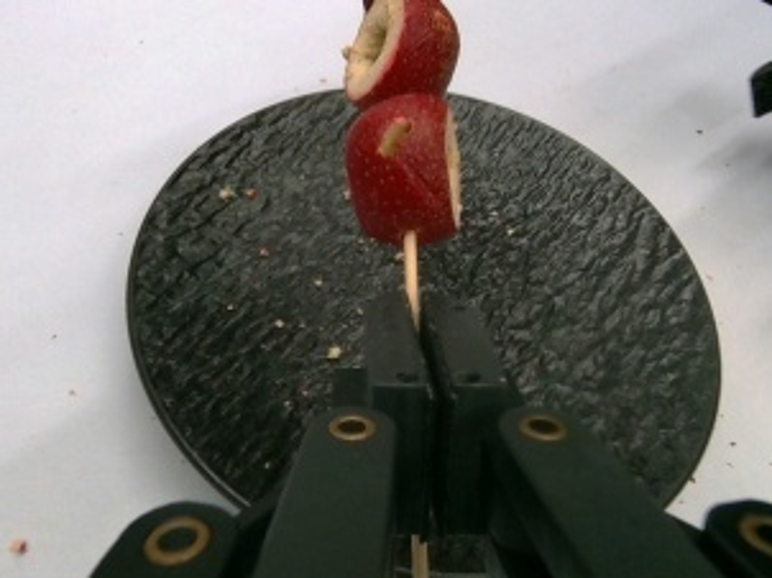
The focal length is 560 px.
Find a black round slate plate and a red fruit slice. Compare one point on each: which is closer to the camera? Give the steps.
Black round slate plate: at (256, 272), depth: about 20.2 cm
Red fruit slice: at (400, 136), depth: about 9.8 cm
Compare the depths: 9.8 < 20.2
Answer: red fruit slice
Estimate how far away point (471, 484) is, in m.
0.08
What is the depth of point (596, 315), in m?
0.21
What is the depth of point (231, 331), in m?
0.18
